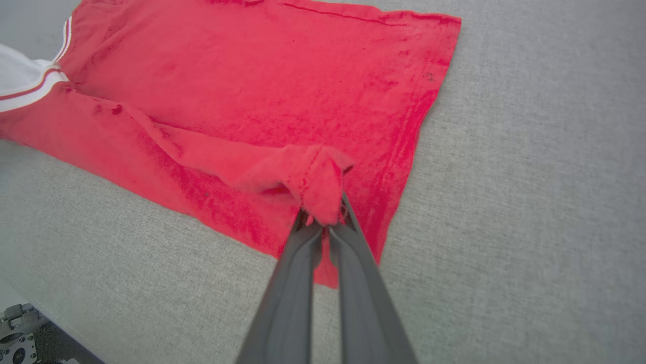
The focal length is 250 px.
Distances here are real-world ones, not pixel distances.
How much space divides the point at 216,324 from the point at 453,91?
0.239 m

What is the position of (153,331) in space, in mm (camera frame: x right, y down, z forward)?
(-113, 103, 163)

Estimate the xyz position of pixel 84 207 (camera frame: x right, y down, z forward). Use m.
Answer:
(-0.198, 0.023, 0.201)

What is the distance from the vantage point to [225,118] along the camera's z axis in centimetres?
20.7

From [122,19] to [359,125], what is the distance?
32.8 centimetres

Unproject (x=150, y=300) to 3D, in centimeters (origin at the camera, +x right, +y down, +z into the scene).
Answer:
(-11.8, 8.4, 16.8)

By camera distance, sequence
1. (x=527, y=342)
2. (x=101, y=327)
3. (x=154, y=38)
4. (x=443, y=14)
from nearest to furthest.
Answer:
1. (x=527, y=342)
2. (x=101, y=327)
3. (x=443, y=14)
4. (x=154, y=38)

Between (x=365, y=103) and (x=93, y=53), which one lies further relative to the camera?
(x=93, y=53)

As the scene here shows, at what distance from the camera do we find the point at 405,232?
156 mm

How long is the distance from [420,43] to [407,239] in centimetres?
17.1

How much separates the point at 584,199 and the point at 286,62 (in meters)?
0.244

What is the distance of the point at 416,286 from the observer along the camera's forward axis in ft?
0.479

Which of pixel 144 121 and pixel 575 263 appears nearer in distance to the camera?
pixel 575 263

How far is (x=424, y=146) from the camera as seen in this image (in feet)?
0.576

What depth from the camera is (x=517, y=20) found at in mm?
224

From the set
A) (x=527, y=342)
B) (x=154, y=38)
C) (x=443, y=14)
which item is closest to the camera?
(x=527, y=342)

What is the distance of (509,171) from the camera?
163mm

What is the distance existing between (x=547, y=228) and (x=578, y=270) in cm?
2.8

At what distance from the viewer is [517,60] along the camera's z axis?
0.201 metres

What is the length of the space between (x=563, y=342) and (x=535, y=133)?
131 millimetres

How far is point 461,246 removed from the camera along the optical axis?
0.150 meters

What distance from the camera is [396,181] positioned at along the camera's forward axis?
0.548 ft

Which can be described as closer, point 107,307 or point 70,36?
point 107,307
